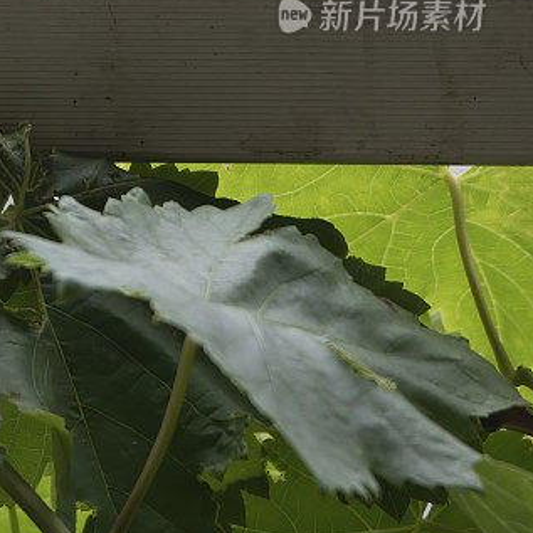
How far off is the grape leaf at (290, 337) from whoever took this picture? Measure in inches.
21.7 inches.

